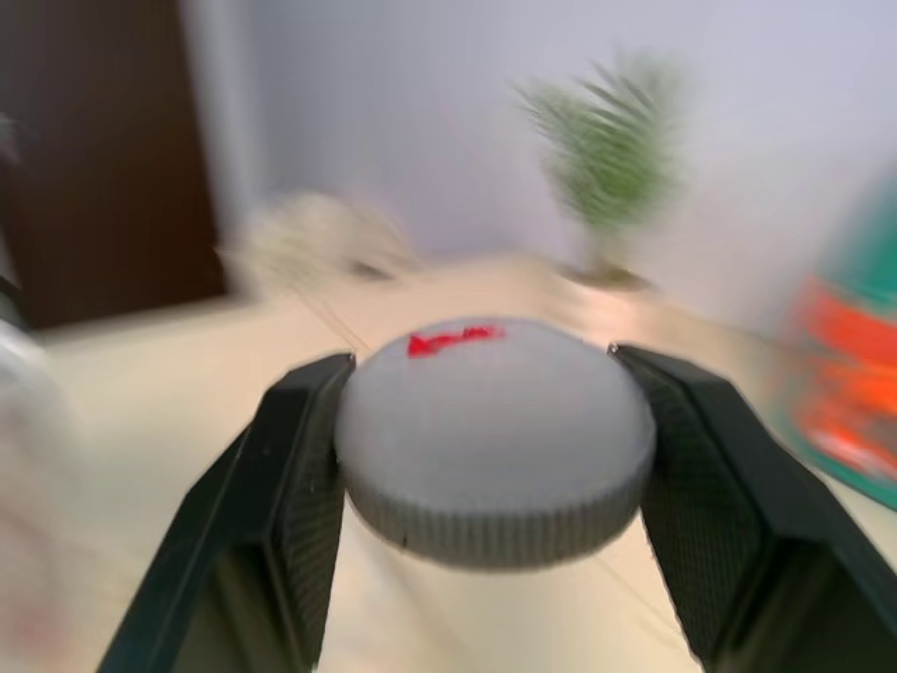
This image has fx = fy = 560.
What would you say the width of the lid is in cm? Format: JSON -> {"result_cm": 4.5}
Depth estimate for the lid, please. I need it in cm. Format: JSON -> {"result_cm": 7.6}
